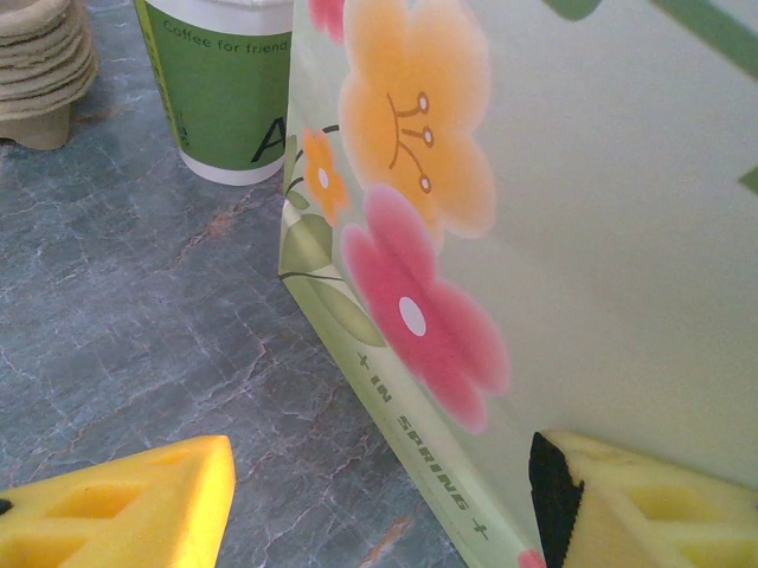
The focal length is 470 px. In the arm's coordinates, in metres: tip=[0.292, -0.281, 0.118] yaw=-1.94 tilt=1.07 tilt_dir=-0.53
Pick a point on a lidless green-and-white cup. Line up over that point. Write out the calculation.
Lidless green-and-white cup: at (219, 53)
Going straight down, the gripper lands at: (306, 525)
Error right in the image ≈ -0.059 m
Error up in the image ≈ 0.155 m
Image right, in the arm's axes = (cos(yaw), sin(yaw)) = (cos(-1.94), sin(-1.94)) = (-0.361, -0.933)
Image up, in the arm's axes = (-sin(yaw), cos(yaw)) = (0.933, -0.361)
Move = error right × image right + error up × image up = -0.059 × (-0.361, -0.933) + 0.155 × (0.933, -0.361) = (0.166, -0.001) m
Goal = tip + move = (0.292, -0.281) + (0.166, -0.001) = (0.458, -0.282) m
Distance to move = √(0.166² + (-0.001)²) = 0.166 m
Lined up before the move (within 0.02 m)? 0.166 ≥ 0.02, so no
